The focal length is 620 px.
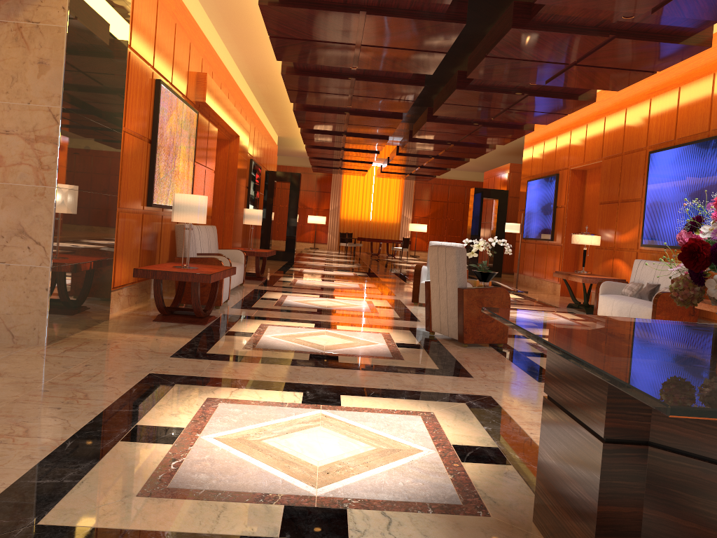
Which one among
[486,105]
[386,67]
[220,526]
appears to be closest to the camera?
[220,526]

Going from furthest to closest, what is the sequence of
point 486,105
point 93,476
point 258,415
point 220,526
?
point 486,105, point 258,415, point 93,476, point 220,526

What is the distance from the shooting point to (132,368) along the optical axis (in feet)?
13.8

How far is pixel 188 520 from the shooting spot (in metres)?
2.17

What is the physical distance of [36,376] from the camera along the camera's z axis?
3821 mm

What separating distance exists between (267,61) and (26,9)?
774 centimetres

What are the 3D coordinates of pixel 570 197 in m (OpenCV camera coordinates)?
(4.38, -0.97, 12.82)

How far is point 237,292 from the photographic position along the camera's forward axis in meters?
9.08

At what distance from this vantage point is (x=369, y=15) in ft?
21.2

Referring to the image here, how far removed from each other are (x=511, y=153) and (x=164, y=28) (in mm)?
16870

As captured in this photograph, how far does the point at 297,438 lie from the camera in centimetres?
308

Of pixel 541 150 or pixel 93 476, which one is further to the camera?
pixel 541 150

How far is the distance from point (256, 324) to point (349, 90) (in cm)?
509

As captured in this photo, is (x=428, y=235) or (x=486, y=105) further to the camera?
(x=428, y=235)

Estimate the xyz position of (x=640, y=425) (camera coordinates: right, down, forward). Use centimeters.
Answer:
(84, 54, 184)

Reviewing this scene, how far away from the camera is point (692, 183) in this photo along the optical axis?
825 centimetres

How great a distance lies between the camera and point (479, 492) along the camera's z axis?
259 cm

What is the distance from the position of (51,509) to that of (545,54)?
22.6ft

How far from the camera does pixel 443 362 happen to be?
205 inches

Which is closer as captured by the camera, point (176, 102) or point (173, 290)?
point (176, 102)

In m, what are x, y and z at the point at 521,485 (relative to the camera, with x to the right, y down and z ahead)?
(0.71, 1.05, 2.71)

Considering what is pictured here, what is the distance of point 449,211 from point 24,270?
2557 centimetres

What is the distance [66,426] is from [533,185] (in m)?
13.3
